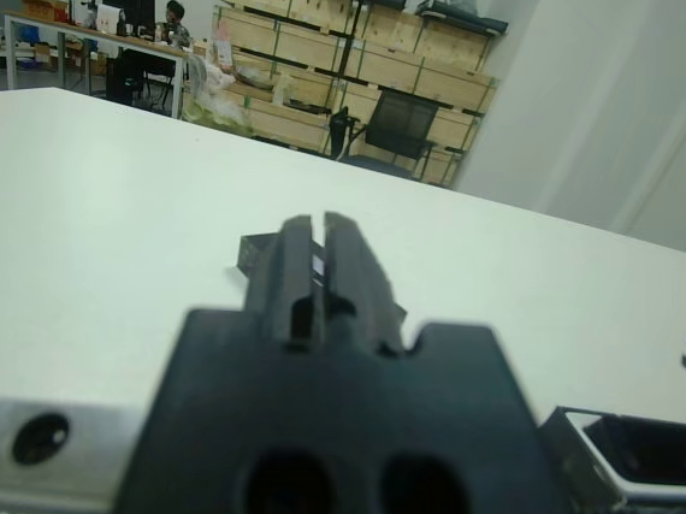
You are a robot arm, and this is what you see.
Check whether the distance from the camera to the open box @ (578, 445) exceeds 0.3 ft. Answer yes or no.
yes
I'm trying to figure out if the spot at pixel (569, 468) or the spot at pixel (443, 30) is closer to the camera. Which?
the spot at pixel (569, 468)
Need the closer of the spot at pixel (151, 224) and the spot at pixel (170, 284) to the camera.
the spot at pixel (170, 284)
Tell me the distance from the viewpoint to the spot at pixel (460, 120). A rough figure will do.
9 ft
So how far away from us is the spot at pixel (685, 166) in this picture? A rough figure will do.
8 ft
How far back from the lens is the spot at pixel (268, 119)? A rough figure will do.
9 ft
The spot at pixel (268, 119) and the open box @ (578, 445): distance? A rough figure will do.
9 ft
